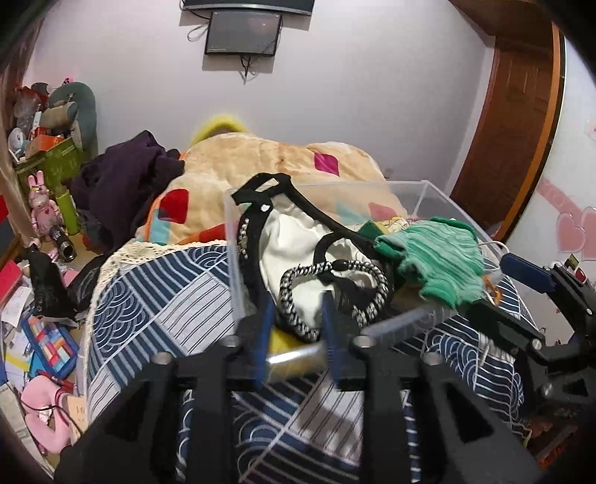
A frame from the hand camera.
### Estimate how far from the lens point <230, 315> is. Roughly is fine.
186 mm

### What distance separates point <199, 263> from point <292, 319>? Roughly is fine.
149 mm

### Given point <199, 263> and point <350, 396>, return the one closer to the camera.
point <350, 396>

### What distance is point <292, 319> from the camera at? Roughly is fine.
125 mm

